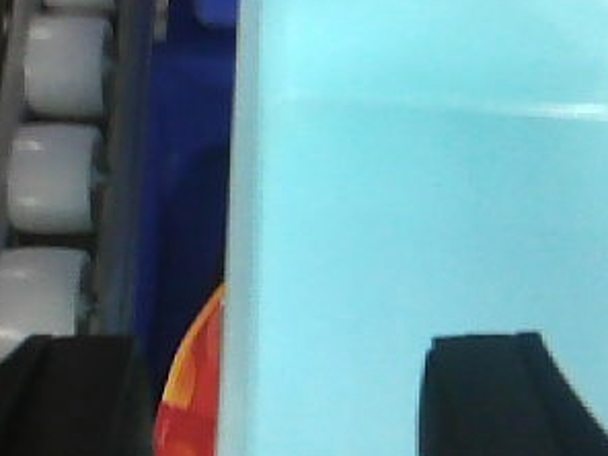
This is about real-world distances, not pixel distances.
direct distance the spot at pixel 383,130–the spot at pixel 469,331: 6.3 centimetres
camera-to-spot at pixel 559,46 distance: 27.3 centimetres
the spot at pixel 29,350 camera distance: 10.5 centimetres
